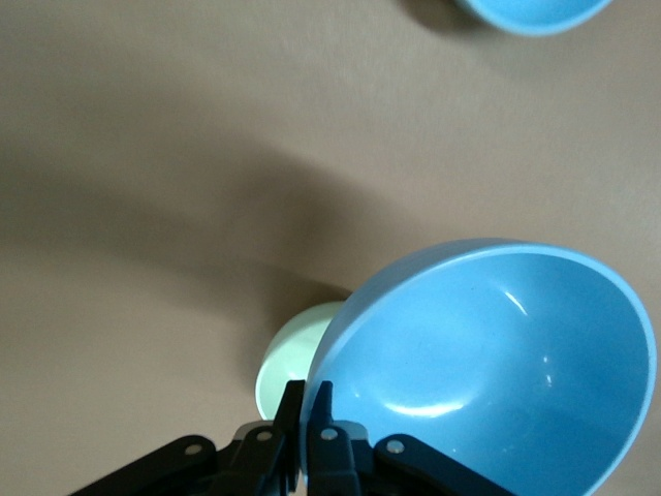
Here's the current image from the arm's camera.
In terms of depth, which comes first from the camera: the surface at column 606, row 354 or the green bowl at column 294, row 357? Reply in plain English.
Answer:
Between the surface at column 606, row 354 and the green bowl at column 294, row 357, the one closer to the camera is the surface at column 606, row 354.
How far into the scene is the surface at column 516, row 30, counting from the camera? Reply in plain English.
Answer:
The surface at column 516, row 30 sits 22.4 centimeters from the camera.
Range to the surface at column 549, row 478? Reply in plain English.
Answer:
In this image, the depth of the surface at column 549, row 478 is roughly 16.1 centimeters.
Which is the more distant of the surface at column 27, row 67 and the surface at column 503, row 171? Reply in plain English.
Answer:
Between the surface at column 27, row 67 and the surface at column 503, row 171, the more distant from the lens is the surface at column 503, row 171.
Depth reading at the surface at column 27, row 48? Reply in plain English.
Answer:
The image puts the surface at column 27, row 48 at a depth of 23.2 centimeters.
For this image, determine the depth of the surface at column 17, row 205. Reply in plain English.
Answer:
The surface at column 17, row 205 has a depth from the camera of 26.7 centimeters.
